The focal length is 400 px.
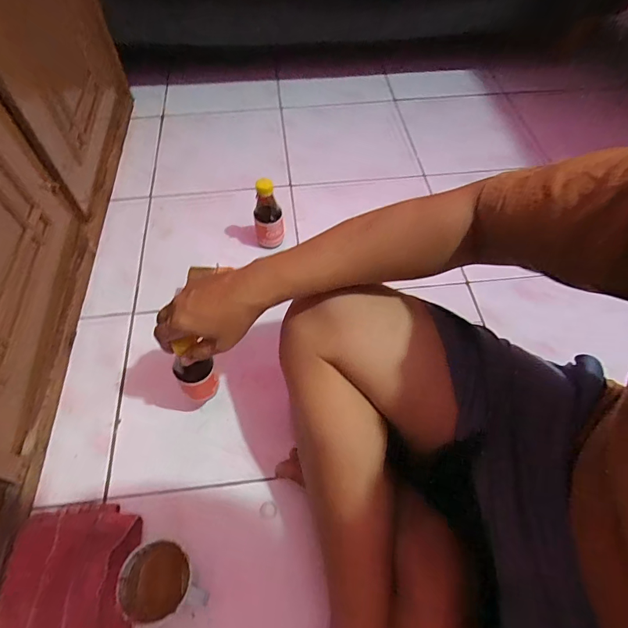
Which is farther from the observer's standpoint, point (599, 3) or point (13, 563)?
point (599, 3)

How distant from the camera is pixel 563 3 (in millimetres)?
1000

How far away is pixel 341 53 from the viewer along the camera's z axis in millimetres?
1121

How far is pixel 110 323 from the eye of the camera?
695 mm

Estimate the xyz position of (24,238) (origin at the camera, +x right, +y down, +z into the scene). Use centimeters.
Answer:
(-43.5, -11.3, 60.2)

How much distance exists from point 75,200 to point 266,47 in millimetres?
689

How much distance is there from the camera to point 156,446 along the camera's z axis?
57.9 cm

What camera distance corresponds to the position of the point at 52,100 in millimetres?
714

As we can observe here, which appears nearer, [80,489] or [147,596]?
[147,596]

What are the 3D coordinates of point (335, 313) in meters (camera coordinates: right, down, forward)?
(0.024, 0.000, 0.448)

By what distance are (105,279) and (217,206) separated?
269mm

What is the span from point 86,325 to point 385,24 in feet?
3.277

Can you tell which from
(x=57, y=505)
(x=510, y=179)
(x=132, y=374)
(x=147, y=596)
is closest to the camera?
(x=510, y=179)

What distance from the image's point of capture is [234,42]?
1068 mm

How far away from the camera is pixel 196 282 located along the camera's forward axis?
17.38 inches

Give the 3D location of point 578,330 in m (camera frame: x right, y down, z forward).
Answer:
(0.424, 0.027, 0.641)

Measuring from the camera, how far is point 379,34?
1045 mm

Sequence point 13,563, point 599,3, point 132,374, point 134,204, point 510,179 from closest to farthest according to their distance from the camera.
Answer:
1. point 510,179
2. point 13,563
3. point 132,374
4. point 134,204
5. point 599,3

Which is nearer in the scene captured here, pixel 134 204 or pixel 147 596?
pixel 147 596

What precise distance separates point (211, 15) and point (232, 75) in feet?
0.506

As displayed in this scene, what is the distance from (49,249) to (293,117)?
2.210 ft

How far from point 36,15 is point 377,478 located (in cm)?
97.4

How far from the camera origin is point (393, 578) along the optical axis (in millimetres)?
402
